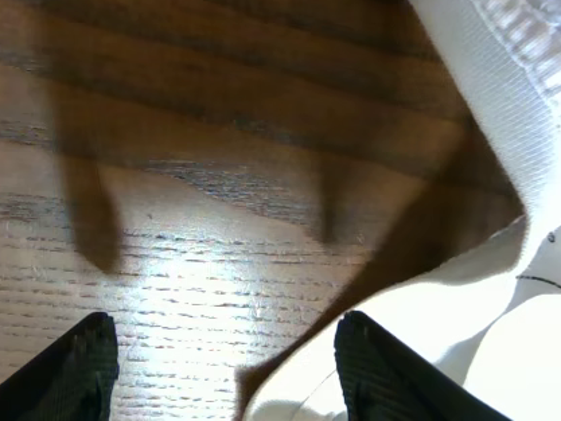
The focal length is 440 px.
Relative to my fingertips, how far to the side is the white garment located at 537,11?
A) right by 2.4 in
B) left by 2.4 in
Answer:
A
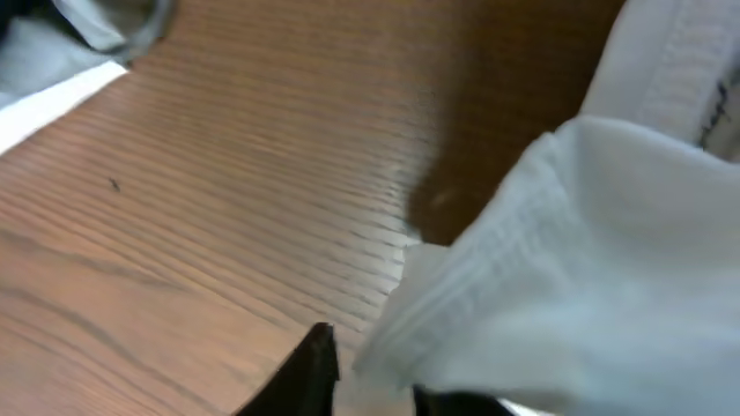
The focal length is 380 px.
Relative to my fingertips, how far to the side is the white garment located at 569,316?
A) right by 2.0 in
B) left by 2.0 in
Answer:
A
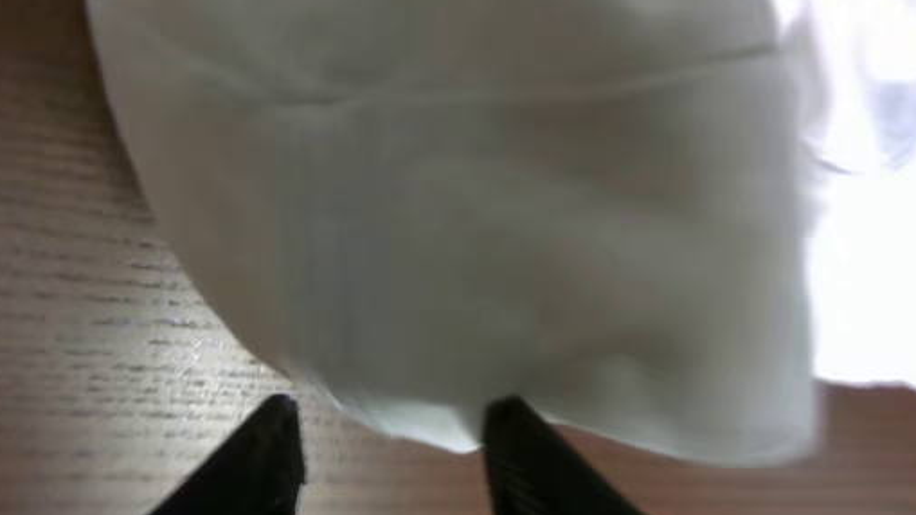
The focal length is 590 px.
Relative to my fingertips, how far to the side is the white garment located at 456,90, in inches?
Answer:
right by 0.5 in
